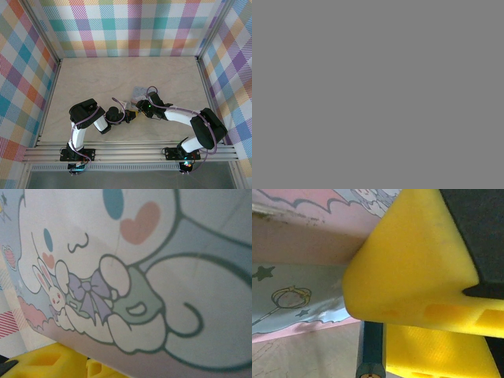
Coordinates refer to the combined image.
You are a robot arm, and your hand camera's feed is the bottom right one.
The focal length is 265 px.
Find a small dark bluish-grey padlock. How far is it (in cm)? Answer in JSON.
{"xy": [371, 350], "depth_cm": 10.1}
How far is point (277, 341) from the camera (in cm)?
12.4
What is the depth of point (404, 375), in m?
0.123
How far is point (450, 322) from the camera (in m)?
0.064
